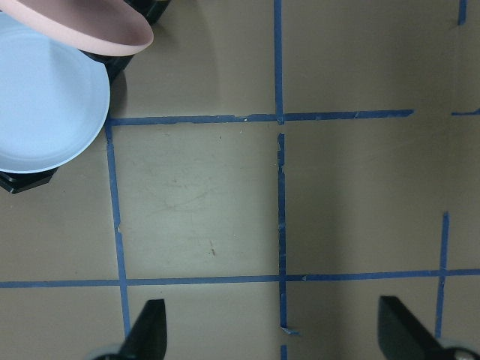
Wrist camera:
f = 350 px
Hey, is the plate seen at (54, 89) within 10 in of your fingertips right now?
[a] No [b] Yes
[a] No
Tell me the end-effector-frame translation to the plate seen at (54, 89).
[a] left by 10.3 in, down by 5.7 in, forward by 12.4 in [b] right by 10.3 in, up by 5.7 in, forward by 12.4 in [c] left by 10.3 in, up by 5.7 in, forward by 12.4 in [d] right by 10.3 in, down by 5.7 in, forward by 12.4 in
[c] left by 10.3 in, up by 5.7 in, forward by 12.4 in
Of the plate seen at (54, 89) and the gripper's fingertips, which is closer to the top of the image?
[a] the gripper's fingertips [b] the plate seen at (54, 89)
[b] the plate seen at (54, 89)
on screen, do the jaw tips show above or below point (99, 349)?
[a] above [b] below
[a] above
